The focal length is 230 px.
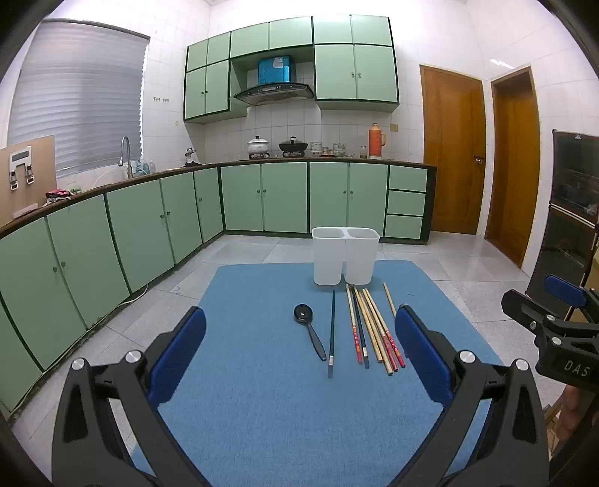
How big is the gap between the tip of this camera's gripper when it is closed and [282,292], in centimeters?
38.7

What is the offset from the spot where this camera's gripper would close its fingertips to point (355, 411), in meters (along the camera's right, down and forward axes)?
(0.071, 0.179, 0.104)

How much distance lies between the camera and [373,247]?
0.49 m

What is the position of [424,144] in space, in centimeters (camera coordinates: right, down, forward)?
(138.6, -114.1, 213.4)

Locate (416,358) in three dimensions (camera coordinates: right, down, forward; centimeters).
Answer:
(5.0, 4.9, 8.2)

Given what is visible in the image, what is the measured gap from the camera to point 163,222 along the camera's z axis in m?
1.47

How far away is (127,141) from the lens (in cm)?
130.0

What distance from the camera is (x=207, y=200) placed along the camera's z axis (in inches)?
81.12

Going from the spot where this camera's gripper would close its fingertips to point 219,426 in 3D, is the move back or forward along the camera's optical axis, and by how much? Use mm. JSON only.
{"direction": "forward", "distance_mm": 79}

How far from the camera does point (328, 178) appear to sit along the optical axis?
2.00 m

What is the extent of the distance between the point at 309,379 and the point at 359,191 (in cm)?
189.7

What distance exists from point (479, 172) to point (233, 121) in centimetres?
310.3

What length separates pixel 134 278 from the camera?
1221 mm

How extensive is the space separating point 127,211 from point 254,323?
1.28 metres

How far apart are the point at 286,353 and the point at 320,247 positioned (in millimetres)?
235

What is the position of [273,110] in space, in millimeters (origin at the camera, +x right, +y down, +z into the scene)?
(-314, -1573, 2335)

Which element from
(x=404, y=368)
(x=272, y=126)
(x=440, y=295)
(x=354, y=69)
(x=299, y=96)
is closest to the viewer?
(x=404, y=368)

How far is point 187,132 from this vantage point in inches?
88.49

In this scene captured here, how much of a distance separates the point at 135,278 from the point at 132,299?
152 millimetres

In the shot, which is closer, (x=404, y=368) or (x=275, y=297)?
(x=404, y=368)

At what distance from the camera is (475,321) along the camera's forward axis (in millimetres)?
988

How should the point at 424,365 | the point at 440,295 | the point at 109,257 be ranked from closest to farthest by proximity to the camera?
the point at 424,365 → the point at 440,295 → the point at 109,257

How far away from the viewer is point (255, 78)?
219.6cm

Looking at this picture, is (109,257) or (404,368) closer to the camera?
(404,368)

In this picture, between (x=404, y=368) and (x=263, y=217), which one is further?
(x=263, y=217)

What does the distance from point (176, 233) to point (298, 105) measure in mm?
1880

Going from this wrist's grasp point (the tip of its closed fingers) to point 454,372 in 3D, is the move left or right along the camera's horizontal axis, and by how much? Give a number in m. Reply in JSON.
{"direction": "right", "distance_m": 0.054}
